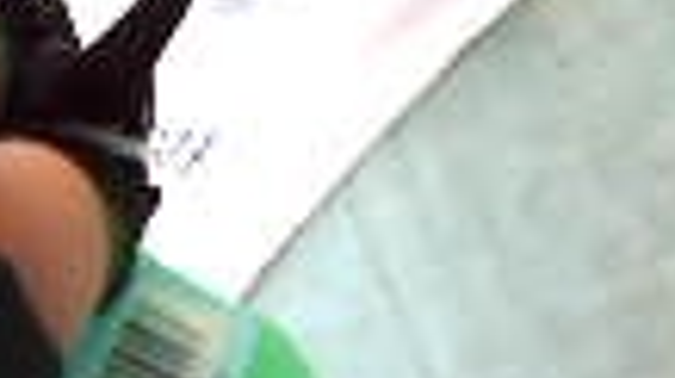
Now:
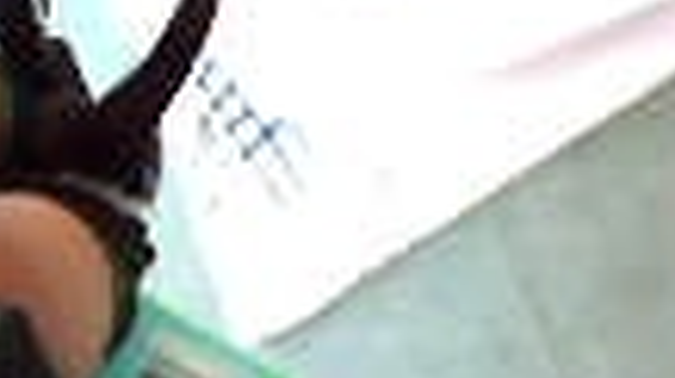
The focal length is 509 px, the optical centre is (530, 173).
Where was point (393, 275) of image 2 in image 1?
[281, 263]
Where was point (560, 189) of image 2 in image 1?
[386, 169]
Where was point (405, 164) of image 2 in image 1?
[282, 166]
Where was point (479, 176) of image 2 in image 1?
[330, 167]
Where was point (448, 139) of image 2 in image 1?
[307, 140]
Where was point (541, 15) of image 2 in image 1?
[356, 26]
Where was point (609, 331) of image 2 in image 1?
[434, 294]
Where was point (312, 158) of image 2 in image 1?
[225, 172]
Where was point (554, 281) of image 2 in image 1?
[388, 252]
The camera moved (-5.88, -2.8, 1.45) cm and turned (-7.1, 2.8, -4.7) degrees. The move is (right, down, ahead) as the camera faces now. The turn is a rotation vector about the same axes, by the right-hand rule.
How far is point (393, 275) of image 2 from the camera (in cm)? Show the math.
Same point in image 1: (281, 263)
Lens distortion: too large to triangulate
Estimated depth ≈ 15.8 cm
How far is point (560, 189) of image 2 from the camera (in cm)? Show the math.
Same point in image 1: (386, 169)
Lens distortion: small
With the camera's turn undone = (386, 169) rotated by (7.1, -2.8, 4.7) degrees = (361, 92)
Shift in x = 361 − 560 = -199 px
Pixels from centre = 361 − 530 = -169 px
Depth = (focal length × move right − pixels from centre × move ahead) / shift = (509 × (-5.88) − (-169) × 1.45) / (-199) = (-2992.92 − (-245.05)) / (-199) = -2747.87 / (-199) = 13.8 cm
